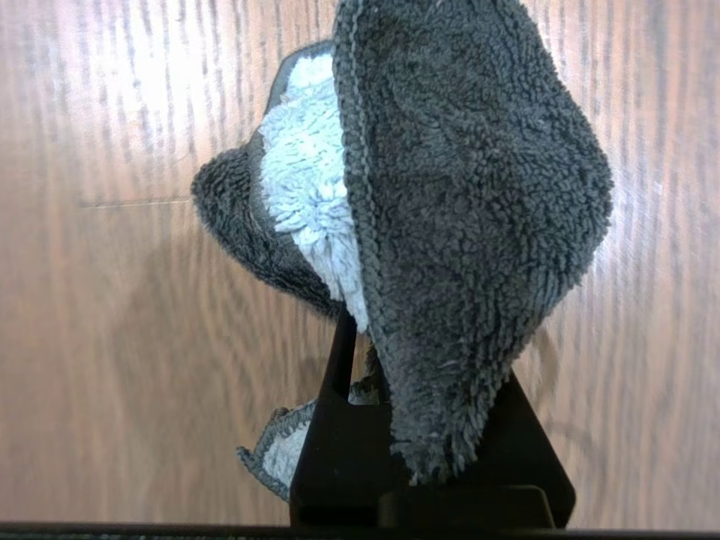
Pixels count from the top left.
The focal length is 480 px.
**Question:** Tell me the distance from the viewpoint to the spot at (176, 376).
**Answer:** 26.2 cm.

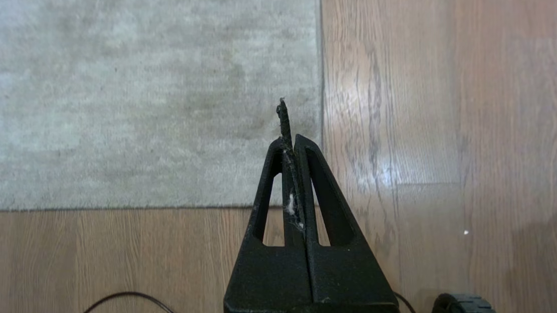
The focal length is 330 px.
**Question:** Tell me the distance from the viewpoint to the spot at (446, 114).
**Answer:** 66.9 cm.

